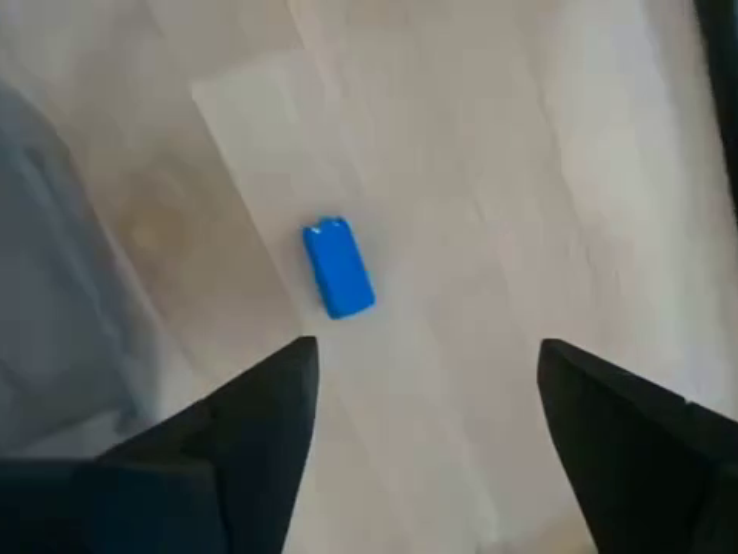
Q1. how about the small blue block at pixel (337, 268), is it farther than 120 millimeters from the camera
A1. Yes.

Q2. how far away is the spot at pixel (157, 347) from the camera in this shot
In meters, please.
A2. ~0.199 meters.

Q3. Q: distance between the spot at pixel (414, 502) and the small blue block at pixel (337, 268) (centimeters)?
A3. ~12.9 centimeters.

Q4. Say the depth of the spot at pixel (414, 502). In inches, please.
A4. ~9.6 inches.

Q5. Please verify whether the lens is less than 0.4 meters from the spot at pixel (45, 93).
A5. Yes.

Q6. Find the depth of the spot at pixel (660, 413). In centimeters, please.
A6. ~6.9 centimeters.

